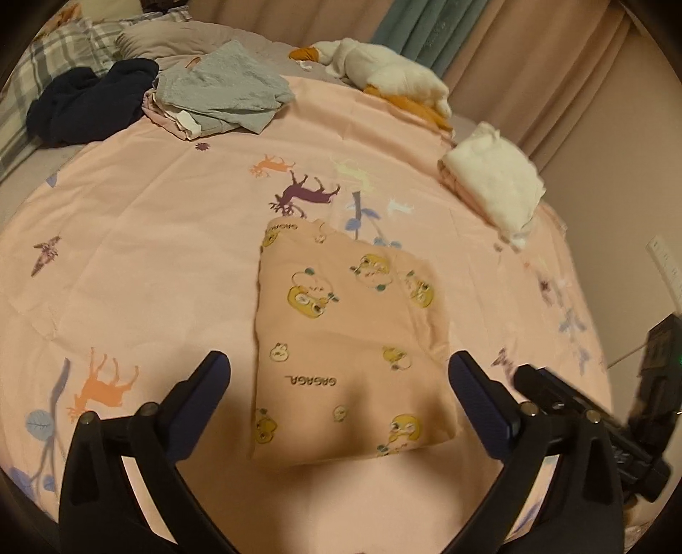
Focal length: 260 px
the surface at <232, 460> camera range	13.6 centimetres.
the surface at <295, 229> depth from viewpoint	25.5 centimetres.
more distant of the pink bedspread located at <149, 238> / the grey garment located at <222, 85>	The grey garment.
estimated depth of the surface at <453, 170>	50.2 centimetres.
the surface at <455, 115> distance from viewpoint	102.0 centimetres.
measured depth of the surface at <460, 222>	47.2 centimetres.
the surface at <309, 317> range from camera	19.3 centimetres.
